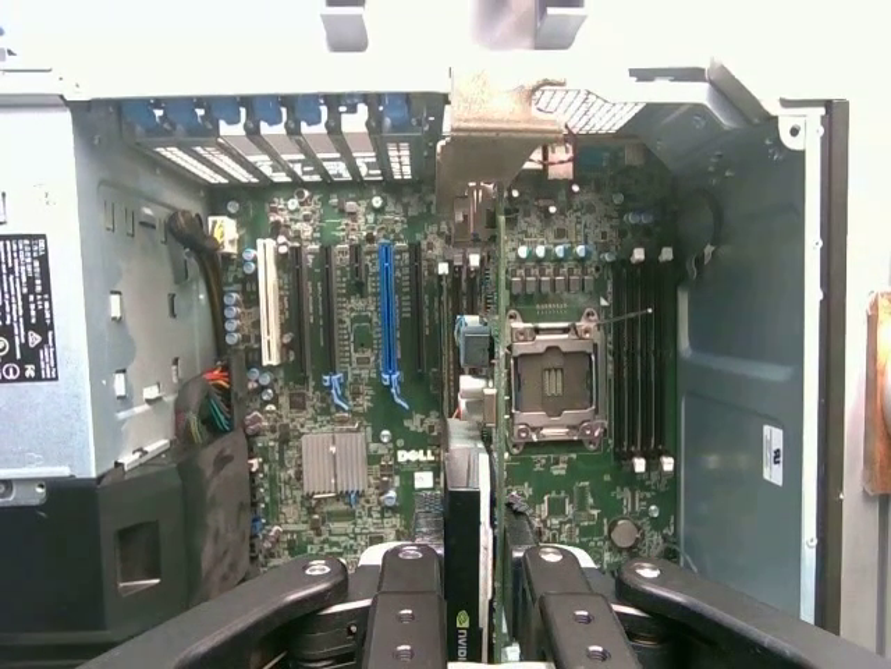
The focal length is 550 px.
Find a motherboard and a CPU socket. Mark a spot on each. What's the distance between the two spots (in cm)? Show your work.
Motherboard: pixel (364, 298), depth ~ 38.6 cm
CPU socket: pixel (558, 358), depth ~ 39.1 cm
Offset in the image plane ~ 14.4 cm
Depth offset = 39.1 - 38.6 = 0.5 cm
Distance = sqrt(offset in the image plane**2 + depth offset**2) = sqrt(14.4**2 + 0.5**2) = 14.4 cm
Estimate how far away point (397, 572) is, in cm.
9.9
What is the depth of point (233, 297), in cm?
37.7
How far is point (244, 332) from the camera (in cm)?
38.2
